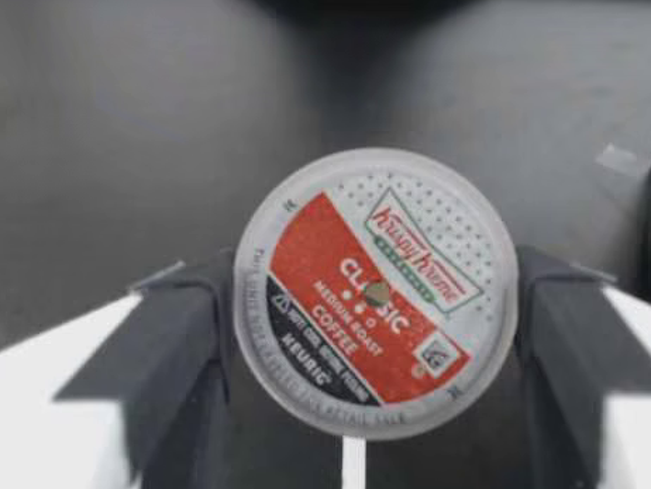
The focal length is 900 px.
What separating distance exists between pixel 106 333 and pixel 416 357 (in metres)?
0.046

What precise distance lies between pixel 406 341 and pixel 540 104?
0.443m

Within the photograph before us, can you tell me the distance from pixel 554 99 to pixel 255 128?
18.1 centimetres

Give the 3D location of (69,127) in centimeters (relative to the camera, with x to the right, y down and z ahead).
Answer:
(-14.2, -6.5, 50.7)

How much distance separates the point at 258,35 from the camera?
578 mm

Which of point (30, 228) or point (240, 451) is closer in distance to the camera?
point (240, 451)

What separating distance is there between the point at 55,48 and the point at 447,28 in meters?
0.248

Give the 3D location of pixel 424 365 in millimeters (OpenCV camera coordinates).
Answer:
(13, 16, 119)

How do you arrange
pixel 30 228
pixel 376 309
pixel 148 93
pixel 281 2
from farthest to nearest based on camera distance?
pixel 281 2, pixel 148 93, pixel 30 228, pixel 376 309

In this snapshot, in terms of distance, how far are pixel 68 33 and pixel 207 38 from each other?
87 millimetres

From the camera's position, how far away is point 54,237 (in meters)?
0.446

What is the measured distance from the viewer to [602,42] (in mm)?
586

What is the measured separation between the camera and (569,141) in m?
0.511

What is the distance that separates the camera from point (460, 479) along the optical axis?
1.161 feet

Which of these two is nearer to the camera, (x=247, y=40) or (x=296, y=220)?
(x=296, y=220)

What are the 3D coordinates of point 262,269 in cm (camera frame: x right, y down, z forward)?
(-0.9, 0.4, 12.4)

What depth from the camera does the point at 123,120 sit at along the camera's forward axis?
0.513 m

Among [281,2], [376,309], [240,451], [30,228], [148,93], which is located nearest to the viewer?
[376,309]

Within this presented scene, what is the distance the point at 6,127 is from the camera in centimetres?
50.6

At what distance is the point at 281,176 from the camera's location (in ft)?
1.584

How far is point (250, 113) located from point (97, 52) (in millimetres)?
112

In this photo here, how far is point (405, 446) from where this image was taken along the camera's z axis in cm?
36.5

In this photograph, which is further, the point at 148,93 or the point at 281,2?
the point at 281,2
